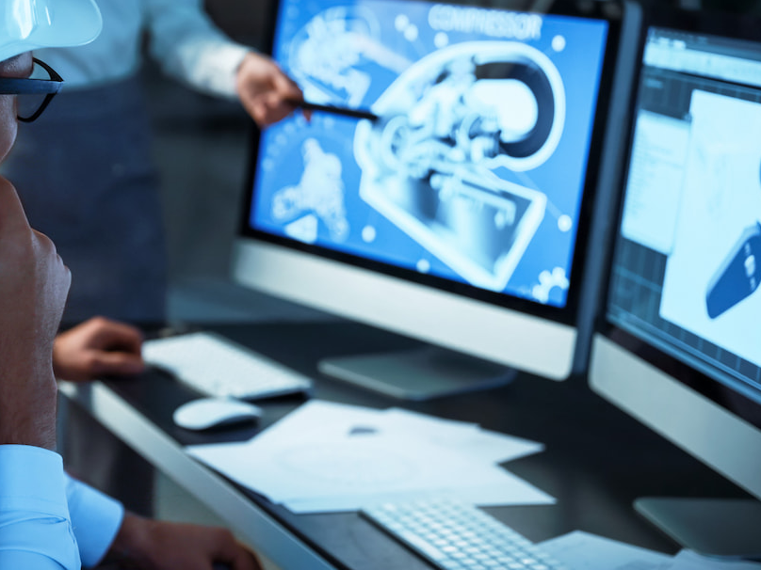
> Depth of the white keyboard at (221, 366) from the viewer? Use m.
2.054 meters
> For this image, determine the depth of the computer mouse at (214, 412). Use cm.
187.5 centimeters
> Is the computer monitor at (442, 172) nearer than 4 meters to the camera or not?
yes
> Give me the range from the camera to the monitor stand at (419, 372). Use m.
2.056 meters
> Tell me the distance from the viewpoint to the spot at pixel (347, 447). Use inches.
72.0 inches
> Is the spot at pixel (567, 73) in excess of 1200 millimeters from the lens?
yes
